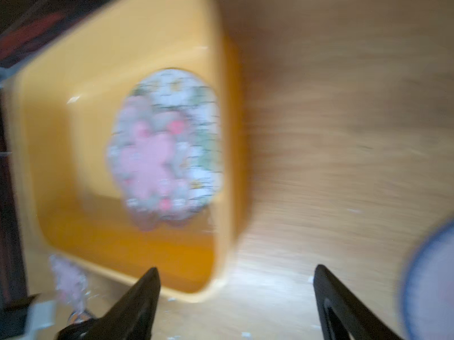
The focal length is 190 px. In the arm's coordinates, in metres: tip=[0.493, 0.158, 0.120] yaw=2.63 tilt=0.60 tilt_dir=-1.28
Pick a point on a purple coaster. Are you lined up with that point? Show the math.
Purple coaster: at (451, 296)
Going straight down, the gripper lands at: (277, 217)
Error right in the image ≈ 0.127 m
Error up in the image ≈ -0.038 m
Image right, in the arm's axes = (cos(yaw), sin(yaw)) = (cos(2.63), sin(2.63)) = (-0.872, 0.490)
Image up, in the arm's axes = (-sin(yaw), cos(yaw)) = (-0.490, -0.872)
Move = error right × image right + error up × image up = 0.127 × (-0.872, 0.490) + (-0.038) × (-0.490, -0.872) = (-0.092, 0.095) m
New position = tip + move = (0.493, 0.158) + (-0.092, 0.095) = (0.401, 0.253) m
Distance to move = √((-0.092)² + 0.095²) = 0.132 m
Lined up (within 0.02 m)? 0.132 ≥ 0.02, so no
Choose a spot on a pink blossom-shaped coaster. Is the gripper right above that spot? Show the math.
Pink blossom-shaped coaster: at (163, 148)
Going straight down, the gripper lands at: (277, 217)
Error right in the image ≈ -0.145 m
Error up in the image ≈ 0.066 m
Image right, in the arm's axes = (cos(yaw), sin(yaw)) = (cos(2.63), sin(2.63)) = (-0.872, 0.490)
Image up, in the arm's axes = (-sin(yaw), cos(yaw)) = (-0.490, -0.872)
Move = error right × image right + error up × image up = -0.145 × (-0.872, 0.490) + 0.066 × (-0.490, -0.872) = (0.094, -0.129) m
New position = tip + move = (0.493, 0.158) + (0.094, -0.129) = (0.587, 0.029) m
Distance to move = √(0.094² + (-0.129)²) = 0.160 m
Lined up (within 0.02 m)? 0.160 ≥ 0.02, so no
